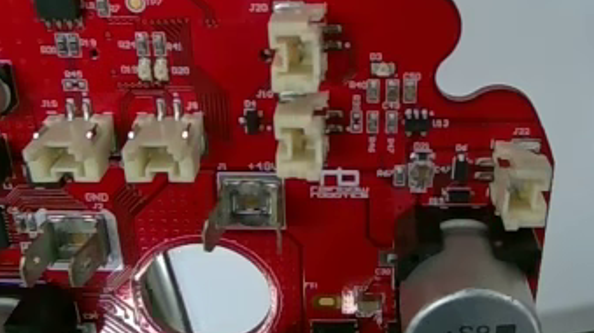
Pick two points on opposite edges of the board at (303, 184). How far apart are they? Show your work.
Physical size ≈ 6.8 cm
Endpoints: (0, 184), (491, 184)
Size in pixels = 491 − 0 = 491 px
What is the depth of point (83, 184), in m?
0.09
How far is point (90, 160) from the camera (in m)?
0.09
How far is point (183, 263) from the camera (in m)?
0.20
